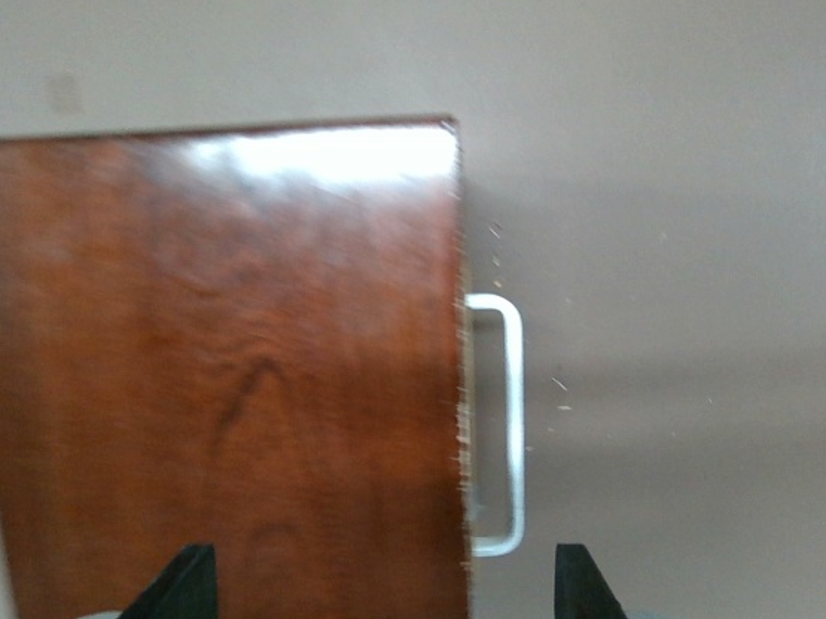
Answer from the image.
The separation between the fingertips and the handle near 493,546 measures 39.3 cm.
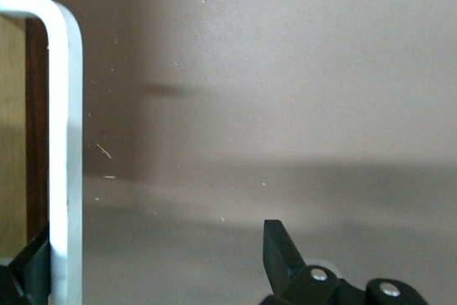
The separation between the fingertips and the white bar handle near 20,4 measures 12.1 cm.
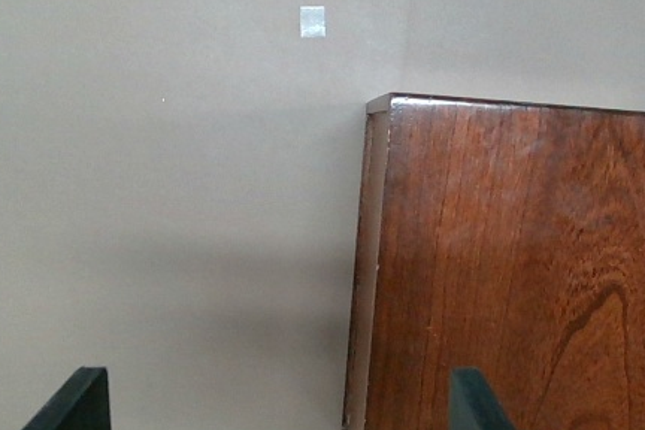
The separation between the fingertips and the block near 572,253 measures 27.5 cm.
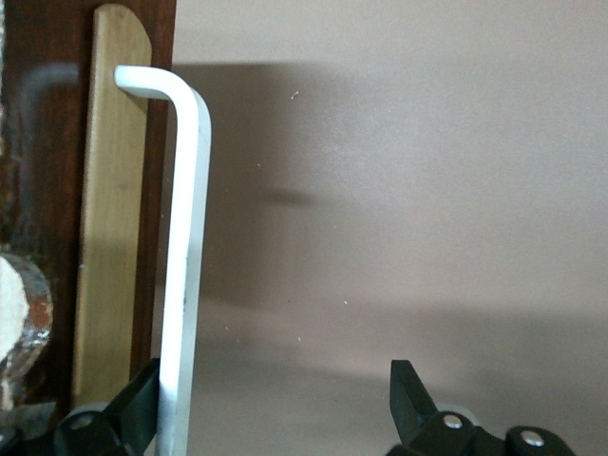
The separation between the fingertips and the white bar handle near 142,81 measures 13.0 cm.
